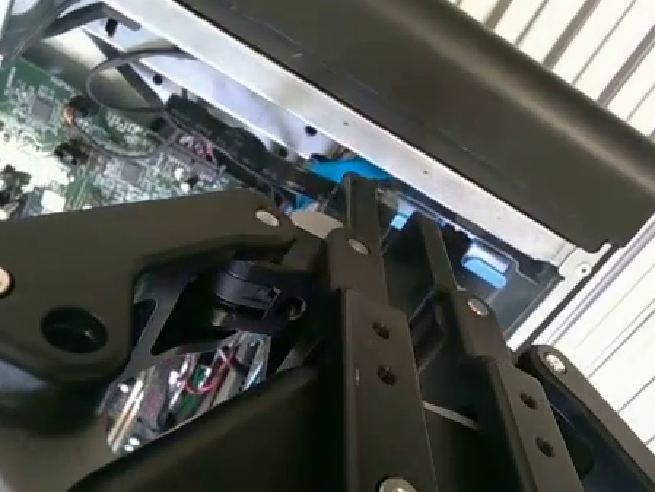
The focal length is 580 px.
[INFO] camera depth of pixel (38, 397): 6.7 centimeters
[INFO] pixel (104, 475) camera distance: 6.3 centimeters
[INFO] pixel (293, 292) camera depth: 11.0 centimeters
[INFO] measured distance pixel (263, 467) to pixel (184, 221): 4.5 centimeters
